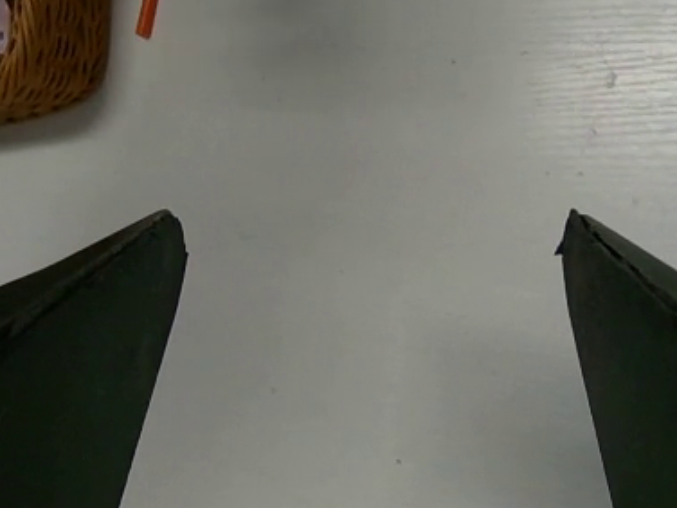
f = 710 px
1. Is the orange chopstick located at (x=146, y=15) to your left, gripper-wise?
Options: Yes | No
Yes
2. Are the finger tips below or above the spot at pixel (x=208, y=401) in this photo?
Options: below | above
above
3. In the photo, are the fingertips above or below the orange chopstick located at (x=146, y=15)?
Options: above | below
below
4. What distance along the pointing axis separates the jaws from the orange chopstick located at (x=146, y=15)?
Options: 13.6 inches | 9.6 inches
9.6 inches
